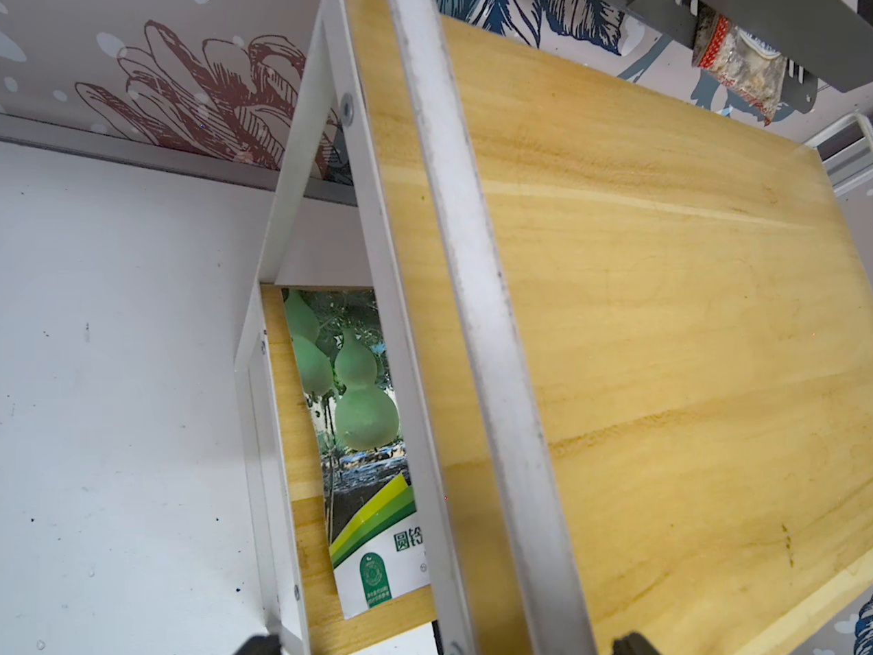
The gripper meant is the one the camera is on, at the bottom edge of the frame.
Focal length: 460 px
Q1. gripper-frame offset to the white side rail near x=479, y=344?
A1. 0.6 centimetres right, 5.7 centimetres up, 1.7 centimetres forward.

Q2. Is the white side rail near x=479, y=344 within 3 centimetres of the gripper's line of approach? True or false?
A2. False.

